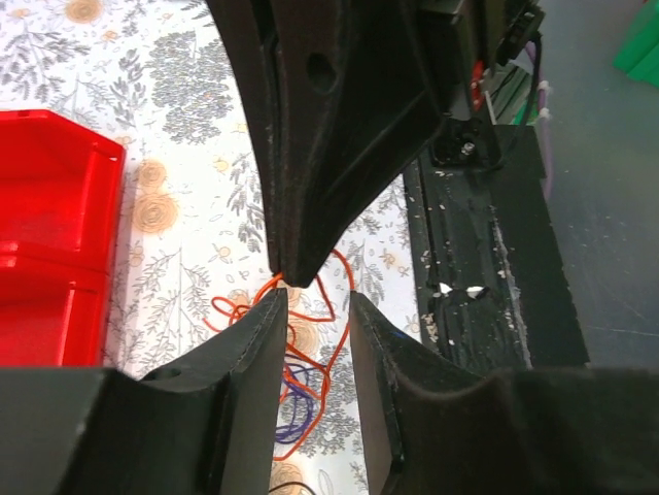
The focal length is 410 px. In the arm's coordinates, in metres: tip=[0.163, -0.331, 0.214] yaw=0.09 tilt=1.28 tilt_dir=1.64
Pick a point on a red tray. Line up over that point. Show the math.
Red tray: at (60, 169)
Where the gripper would land: (309, 367)
Error right in the image ≈ -0.230 m
Error up in the image ≈ 0.168 m
Image right, in the arm's axes = (cos(yaw), sin(yaw)) = (cos(0.09), sin(0.09)) = (0.996, 0.090)
Image up, in the arm's axes = (-sin(yaw), cos(yaw)) = (-0.090, 0.996)
Move = error right × image right + error up × image up = -0.230 × (0.996, 0.090) + 0.168 × (-0.090, 0.996) = (-0.244, 0.147) m
Goal = tip + move = (0.163, -0.331) + (-0.244, 0.147) = (-0.081, -0.184) m
Distance to move = √((-0.244)² + 0.147²) = 0.285 m
Lined up before the move (within 0.02 m)? 0.285 ≥ 0.02, so no
